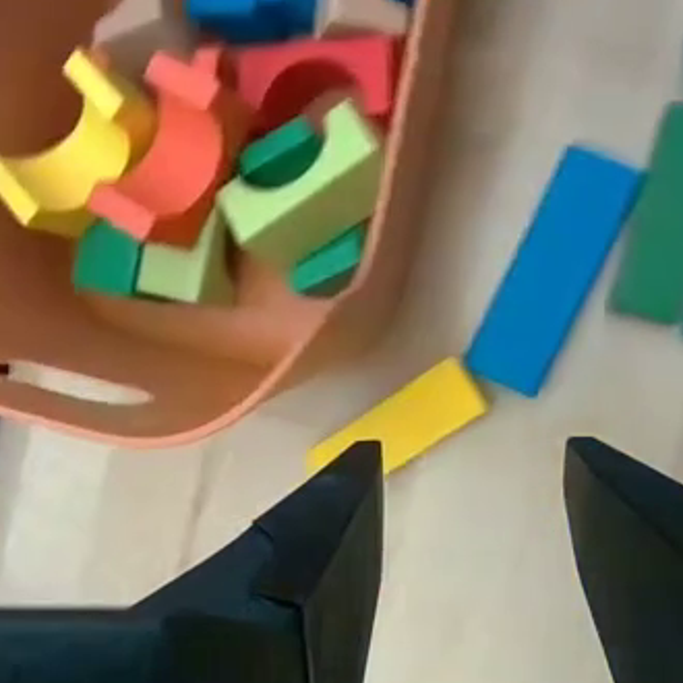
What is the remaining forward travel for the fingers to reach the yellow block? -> 14 cm
